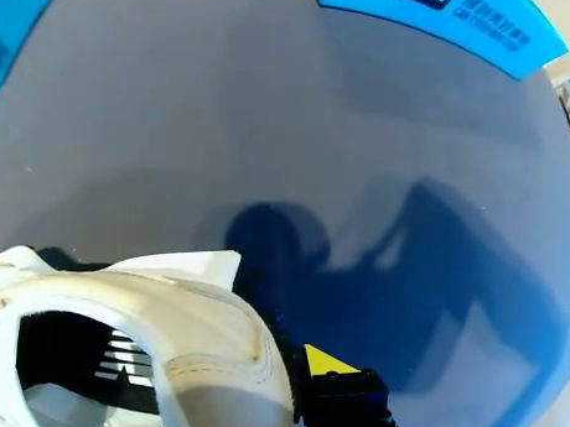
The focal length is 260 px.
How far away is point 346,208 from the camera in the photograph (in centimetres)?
18.0

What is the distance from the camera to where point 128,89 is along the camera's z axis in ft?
0.56

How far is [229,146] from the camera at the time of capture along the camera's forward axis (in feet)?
0.57

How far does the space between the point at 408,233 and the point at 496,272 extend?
129mm

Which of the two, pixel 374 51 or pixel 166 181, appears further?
pixel 374 51

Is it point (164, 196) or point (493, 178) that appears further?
point (493, 178)

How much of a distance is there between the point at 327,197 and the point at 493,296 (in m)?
0.21

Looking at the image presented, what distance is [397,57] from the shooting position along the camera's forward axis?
0.700 ft

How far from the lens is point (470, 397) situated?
0.18 m

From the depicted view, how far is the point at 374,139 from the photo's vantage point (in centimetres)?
19.2

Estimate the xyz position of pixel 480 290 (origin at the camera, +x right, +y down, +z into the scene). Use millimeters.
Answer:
(189, 66, 191)

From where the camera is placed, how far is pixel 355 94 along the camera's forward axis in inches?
7.73

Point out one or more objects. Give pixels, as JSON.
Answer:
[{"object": "shoe", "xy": [180, 357]}]

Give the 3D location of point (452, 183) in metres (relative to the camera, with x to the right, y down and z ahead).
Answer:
(0.151, -0.032, 0.200)

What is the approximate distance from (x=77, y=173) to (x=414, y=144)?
274mm

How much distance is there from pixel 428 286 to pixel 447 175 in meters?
0.10

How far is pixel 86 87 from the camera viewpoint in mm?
165
